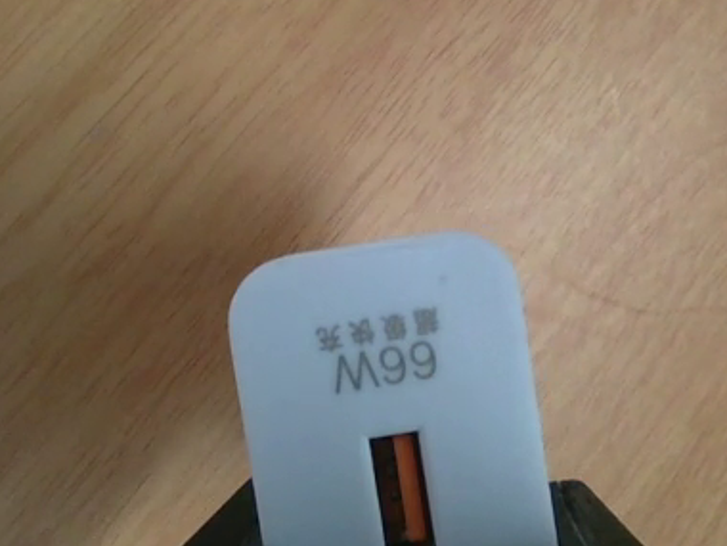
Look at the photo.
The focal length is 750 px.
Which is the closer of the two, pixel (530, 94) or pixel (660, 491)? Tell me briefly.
Looks like pixel (530, 94).
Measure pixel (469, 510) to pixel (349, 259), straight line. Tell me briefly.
About 2.7 cm apart.
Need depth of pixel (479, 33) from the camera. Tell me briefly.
The depth is 14.9 cm.
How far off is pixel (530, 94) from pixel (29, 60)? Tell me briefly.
~9.5 cm
